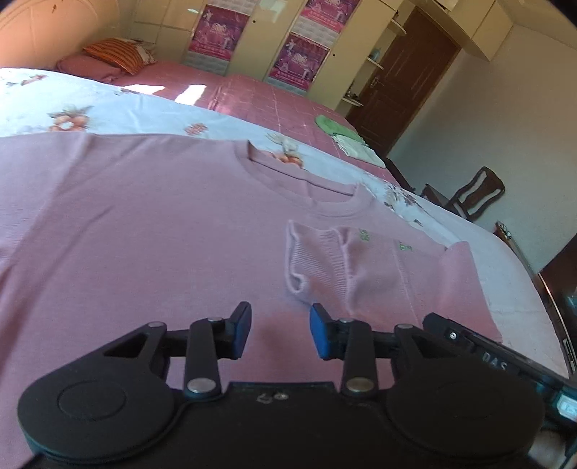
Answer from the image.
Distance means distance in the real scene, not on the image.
- how far is it the point at (359,21) to the point at (188,175)
- 246.1 cm
- Which one is closer to the lens, the point at (359,21) or the point at (188,175), in this image?
- The point at (188,175)
- How far is the point at (331,107) from me, looking through this camera?
- 230.9 cm
- Distance, the point at (437,219) to the point at (447,203)?
- 222.6 cm
